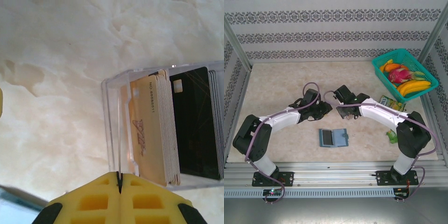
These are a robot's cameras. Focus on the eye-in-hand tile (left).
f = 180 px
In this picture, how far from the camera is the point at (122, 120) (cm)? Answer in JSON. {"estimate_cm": 19.5}
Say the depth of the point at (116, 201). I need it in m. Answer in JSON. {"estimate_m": 0.065}
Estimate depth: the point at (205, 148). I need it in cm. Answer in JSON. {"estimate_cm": 14.3}
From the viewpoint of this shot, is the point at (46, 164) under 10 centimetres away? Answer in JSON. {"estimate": false}
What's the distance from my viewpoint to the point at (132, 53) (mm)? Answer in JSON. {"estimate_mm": 200}
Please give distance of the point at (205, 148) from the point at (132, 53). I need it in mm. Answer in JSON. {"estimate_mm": 121}
